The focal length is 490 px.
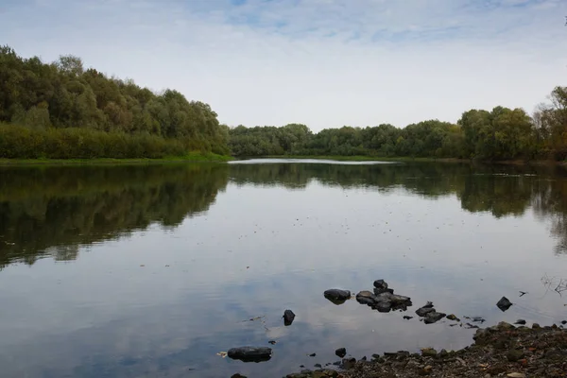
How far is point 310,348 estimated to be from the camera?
11750mm

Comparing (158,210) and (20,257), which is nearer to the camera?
(20,257)

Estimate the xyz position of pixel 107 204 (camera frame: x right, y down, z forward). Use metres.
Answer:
(-13.21, 1.17, 36.72)

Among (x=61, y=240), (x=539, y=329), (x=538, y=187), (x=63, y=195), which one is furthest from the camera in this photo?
(x=538, y=187)

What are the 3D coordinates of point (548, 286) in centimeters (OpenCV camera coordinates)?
(910, 336, 1681)

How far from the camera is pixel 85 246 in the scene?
74.0 feet

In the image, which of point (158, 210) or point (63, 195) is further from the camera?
point (63, 195)

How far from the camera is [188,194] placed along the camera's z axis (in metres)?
46.1

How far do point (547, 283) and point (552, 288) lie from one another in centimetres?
60

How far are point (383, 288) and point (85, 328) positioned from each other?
899 cm

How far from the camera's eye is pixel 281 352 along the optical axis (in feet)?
37.7

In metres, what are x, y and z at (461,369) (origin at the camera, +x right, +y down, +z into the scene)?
(3.61, 3.65, 9.94)

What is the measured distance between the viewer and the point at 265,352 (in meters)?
11.3

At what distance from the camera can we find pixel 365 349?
38.5 ft

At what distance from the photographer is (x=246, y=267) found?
19.0 metres

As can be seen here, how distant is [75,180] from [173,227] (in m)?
34.1

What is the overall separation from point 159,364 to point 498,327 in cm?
848

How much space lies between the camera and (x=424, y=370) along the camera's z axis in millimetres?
9883

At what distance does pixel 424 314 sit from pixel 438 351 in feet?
8.08

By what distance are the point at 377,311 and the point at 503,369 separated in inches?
198

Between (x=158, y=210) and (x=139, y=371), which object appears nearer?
(x=139, y=371)

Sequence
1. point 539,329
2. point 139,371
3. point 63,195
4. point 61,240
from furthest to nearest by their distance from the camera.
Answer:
point 63,195 > point 61,240 > point 539,329 > point 139,371

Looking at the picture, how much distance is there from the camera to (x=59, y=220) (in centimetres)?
2911
